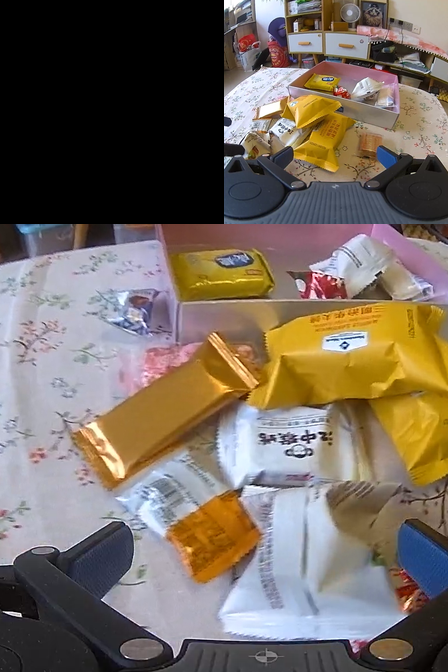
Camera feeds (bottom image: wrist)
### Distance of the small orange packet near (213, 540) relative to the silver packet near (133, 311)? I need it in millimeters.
187 mm.

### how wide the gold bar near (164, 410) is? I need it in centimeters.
3.5 cm.

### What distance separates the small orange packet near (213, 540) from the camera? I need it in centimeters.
19.0 cm.

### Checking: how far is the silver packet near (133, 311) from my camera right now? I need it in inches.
11.6 in.

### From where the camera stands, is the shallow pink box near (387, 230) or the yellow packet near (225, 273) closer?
The yellow packet.

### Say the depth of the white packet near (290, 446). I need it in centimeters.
22.7 cm.

